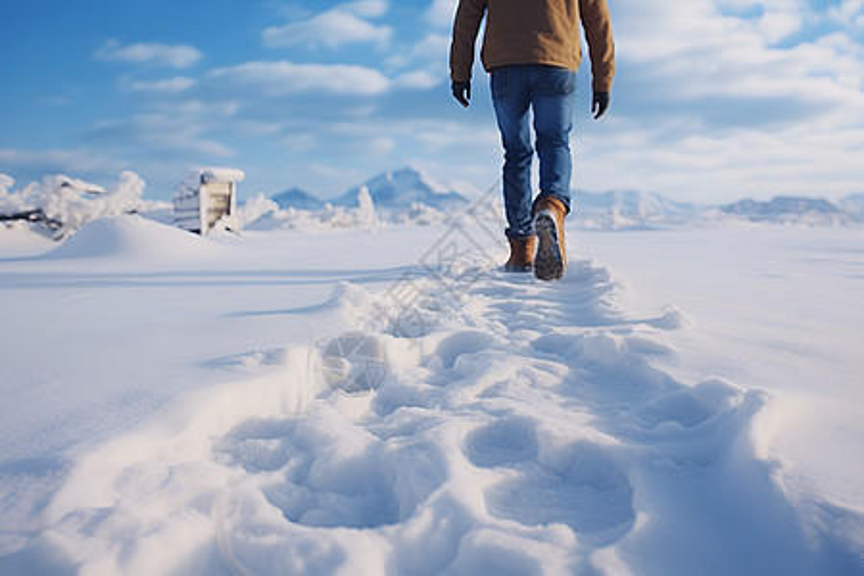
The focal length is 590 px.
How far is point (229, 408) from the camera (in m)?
1.190
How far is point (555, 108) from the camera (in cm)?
251.9
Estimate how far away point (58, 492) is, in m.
0.942
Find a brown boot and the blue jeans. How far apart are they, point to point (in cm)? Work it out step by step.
Brown boot: pixel (550, 239), depth ≈ 230.8 cm
Blue jeans: pixel (519, 137), depth ≈ 267.7 cm
Difference in the image plane ≈ 49.7 cm
Depth difference = 267.7 - 230.8 = 36.9 cm
Straight-line distance = sqrt(difference in the image plane^2 + depth difference^2) = sqrt(49.7^2 + 36.9^2) = 61.9 cm
